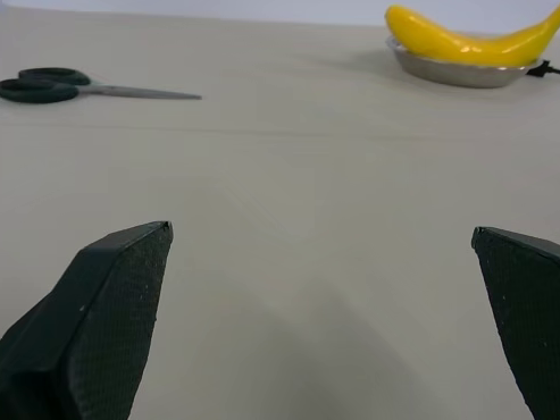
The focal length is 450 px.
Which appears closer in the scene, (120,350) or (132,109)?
(120,350)

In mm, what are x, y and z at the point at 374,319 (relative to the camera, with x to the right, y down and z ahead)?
(33, 39, 157)

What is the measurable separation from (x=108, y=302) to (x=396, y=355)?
0.329 ft

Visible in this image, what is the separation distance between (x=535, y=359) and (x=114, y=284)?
7.1 centimetres

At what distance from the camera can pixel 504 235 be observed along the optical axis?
9.1 centimetres

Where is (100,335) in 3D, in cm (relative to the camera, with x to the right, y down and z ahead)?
(-2.6, 1.8, 6.6)

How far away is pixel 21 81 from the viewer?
0.348 m

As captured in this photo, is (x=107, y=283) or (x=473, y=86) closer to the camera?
(x=107, y=283)

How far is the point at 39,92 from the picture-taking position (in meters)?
0.333

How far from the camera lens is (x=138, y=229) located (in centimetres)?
9.2

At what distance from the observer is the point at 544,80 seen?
47.5cm

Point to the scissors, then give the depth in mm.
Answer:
(67, 87), 345 mm

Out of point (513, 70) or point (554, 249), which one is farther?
point (513, 70)

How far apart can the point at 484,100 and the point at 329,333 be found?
1.123 feet

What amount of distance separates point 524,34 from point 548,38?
2.0 cm

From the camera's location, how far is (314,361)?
0.455 ft

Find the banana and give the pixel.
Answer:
(475, 40)

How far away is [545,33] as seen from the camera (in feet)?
1.280

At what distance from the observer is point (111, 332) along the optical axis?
0.228 ft
